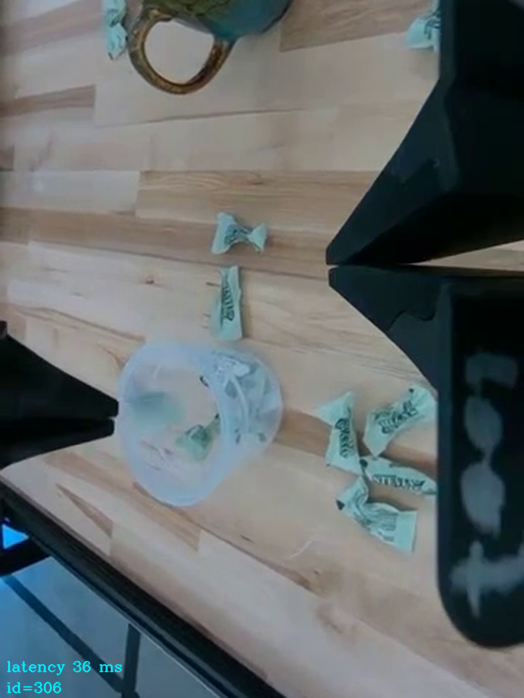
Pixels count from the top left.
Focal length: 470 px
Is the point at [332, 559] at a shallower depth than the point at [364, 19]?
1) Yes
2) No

2)

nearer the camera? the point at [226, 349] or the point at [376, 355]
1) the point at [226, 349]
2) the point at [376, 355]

2)

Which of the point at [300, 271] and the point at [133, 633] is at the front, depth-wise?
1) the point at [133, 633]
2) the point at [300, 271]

2)

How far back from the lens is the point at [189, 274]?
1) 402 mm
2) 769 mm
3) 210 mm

1)

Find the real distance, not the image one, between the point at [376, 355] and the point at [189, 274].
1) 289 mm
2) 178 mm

2)

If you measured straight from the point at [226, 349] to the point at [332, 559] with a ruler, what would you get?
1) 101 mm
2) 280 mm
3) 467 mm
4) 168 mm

4)

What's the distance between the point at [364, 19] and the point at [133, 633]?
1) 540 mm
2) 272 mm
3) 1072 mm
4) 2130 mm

4)

